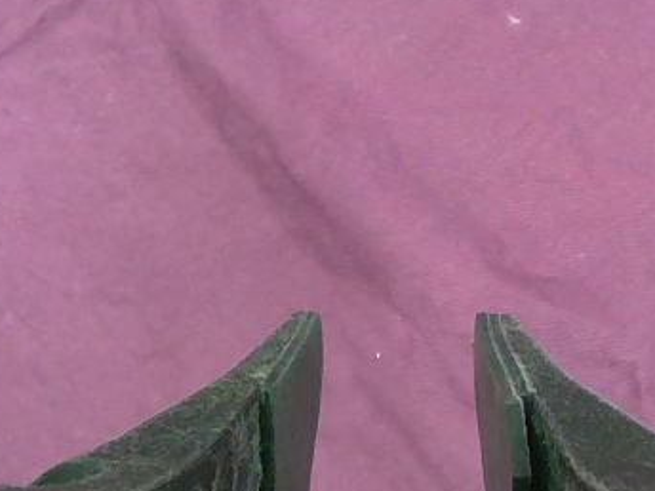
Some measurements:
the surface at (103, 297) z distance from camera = 28.1 centimeters
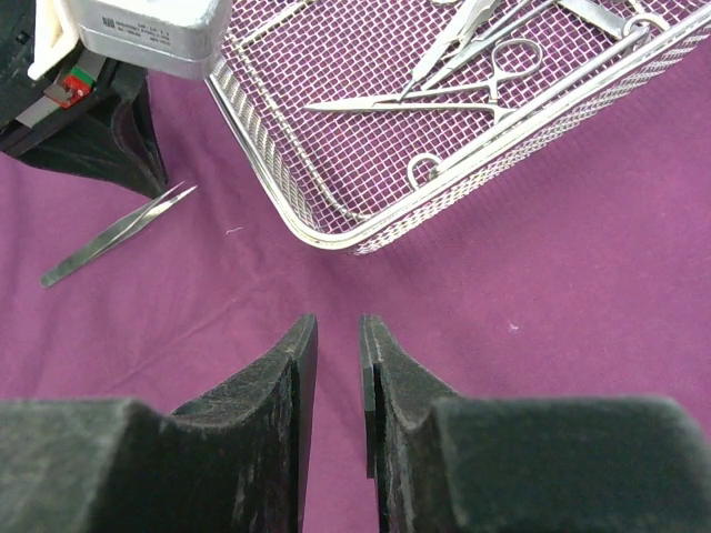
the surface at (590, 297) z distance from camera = 23.4 centimeters
